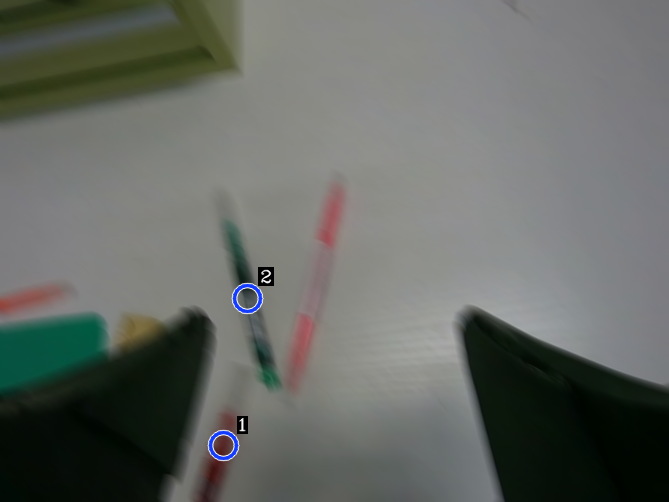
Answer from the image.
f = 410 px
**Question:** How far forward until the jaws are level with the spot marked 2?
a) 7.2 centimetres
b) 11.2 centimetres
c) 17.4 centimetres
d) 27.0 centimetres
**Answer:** a

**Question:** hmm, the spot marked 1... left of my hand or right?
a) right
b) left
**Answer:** b

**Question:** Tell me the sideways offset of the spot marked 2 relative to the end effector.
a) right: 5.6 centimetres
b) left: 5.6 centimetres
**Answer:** b

